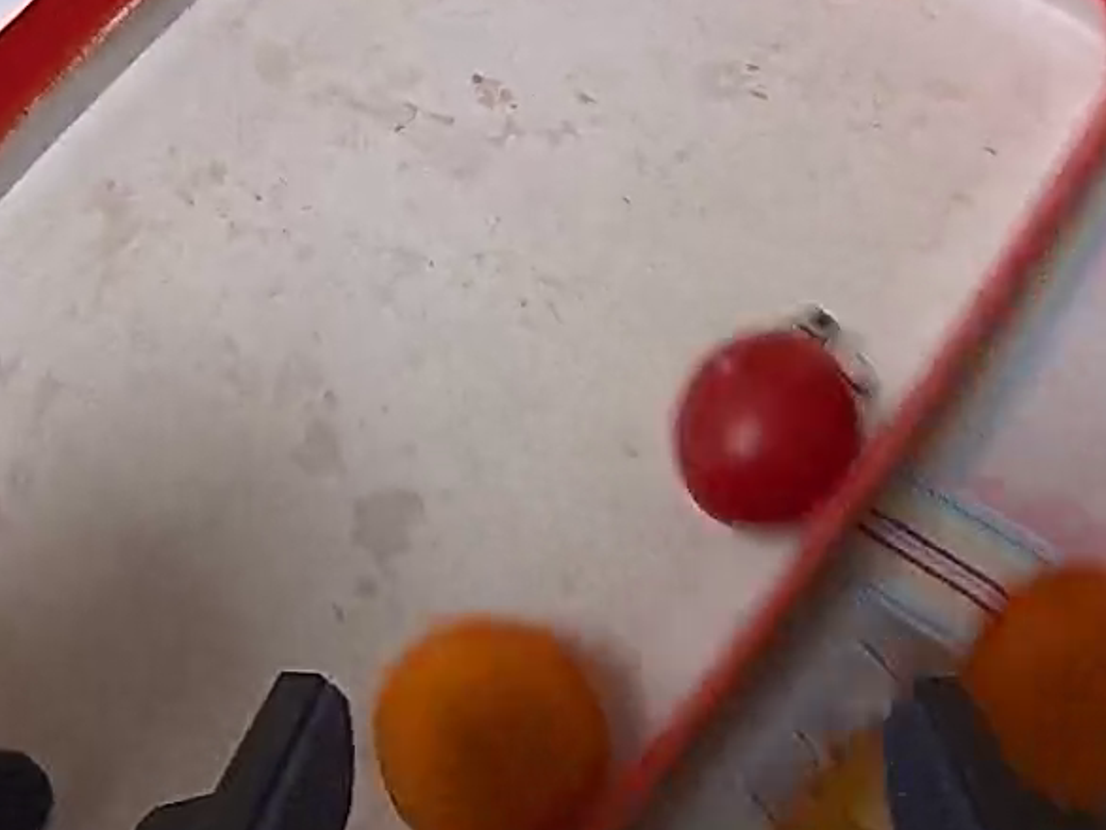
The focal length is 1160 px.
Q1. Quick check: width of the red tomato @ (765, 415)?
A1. I'd put it at 2.9 centimetres.

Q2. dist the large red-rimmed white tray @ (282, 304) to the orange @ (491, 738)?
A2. approx 10.4 centimetres

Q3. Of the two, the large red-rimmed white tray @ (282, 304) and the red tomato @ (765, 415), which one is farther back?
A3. The large red-rimmed white tray lies farther out.

